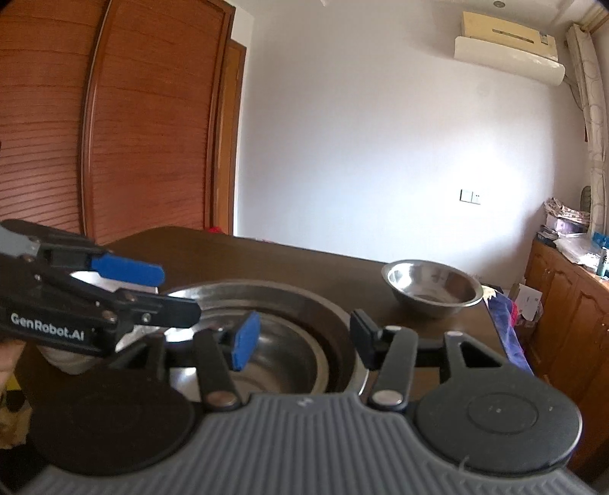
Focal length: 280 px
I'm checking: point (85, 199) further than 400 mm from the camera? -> Yes
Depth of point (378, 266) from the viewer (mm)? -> ~433 mm
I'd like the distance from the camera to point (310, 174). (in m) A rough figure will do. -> ~2.10 m
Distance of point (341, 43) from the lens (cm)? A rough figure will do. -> ~172 cm
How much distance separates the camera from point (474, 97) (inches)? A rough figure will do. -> ~59 in
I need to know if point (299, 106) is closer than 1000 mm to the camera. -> No
